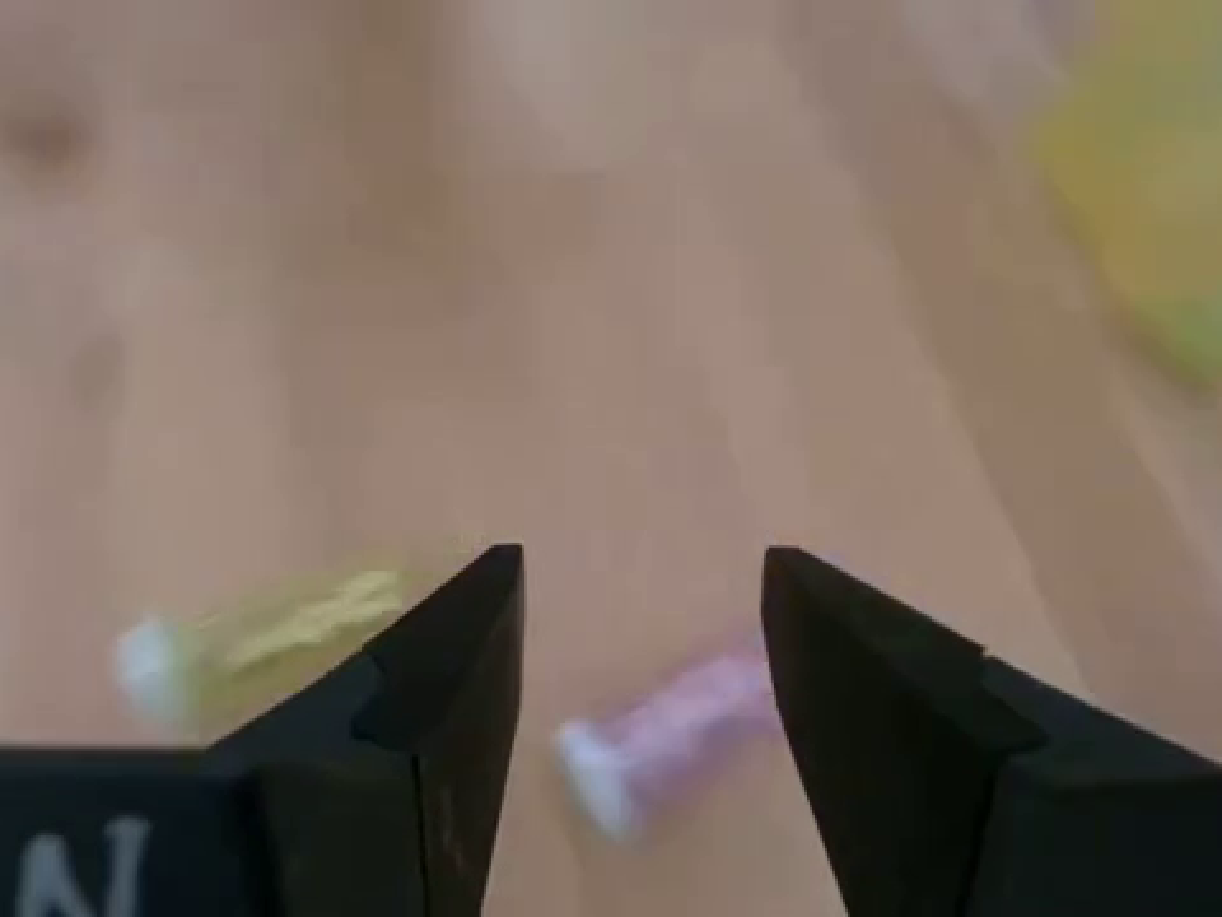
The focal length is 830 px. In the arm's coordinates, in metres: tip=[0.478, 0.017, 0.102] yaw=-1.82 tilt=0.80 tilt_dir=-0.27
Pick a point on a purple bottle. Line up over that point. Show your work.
Purple bottle: at (670, 734)
Spot straight below the gripper: (599, 717)
Gap right in the image ≈ 0.015 m
Gap up in the image ≈ -0.006 m
Image right, in the arm's axes = (cos(yaw), sin(yaw)) = (cos(-1.82), sin(-1.82)) = (-0.247, -0.969)
Image up, in the arm's axes = (-sin(yaw), cos(yaw)) = (0.969, -0.247)
Move = gap right × image right + gap up × image up = 0.015 × (-0.247, -0.969) + (-0.006) × (0.969, -0.247) = (-0.010, -0.013) m
New position = tip + move = (0.478, 0.017) + (-0.010, -0.013) = (0.468, 0.004) m
Length of the move = √((-0.010)² + (-0.013)²) = 0.016 m
Lined up before the move (within 0.02 m)? 0.016 < 0.02, so yes
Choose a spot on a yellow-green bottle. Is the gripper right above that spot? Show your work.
Yellow-green bottle: at (260, 635)
Spot straight below the gripper: (599, 717)
Gap right in the image ≈ -0.086 m
Gap up in the image ≈ 0.018 m
Image right, in the arm's axes = (cos(yaw), sin(yaw)) = (cos(-1.82), sin(-1.82)) = (-0.247, -0.969)
Image up, in the arm's axes = (-sin(yaw), cos(yaw)) = (0.969, -0.247)
Move = gap right × image right + gap up × image up = -0.086 × (-0.247, -0.969) + 0.018 × (0.969, -0.247) = (0.039, 0.079) m
New position = tip + move = (0.478, 0.017) + (0.039, 0.079) = (0.517, 0.096) m
Length of the move = √(0.039² + 0.079²) = 0.088 m
Lined up (within 0.02 m)? 0.088 ≥ 0.02, so no
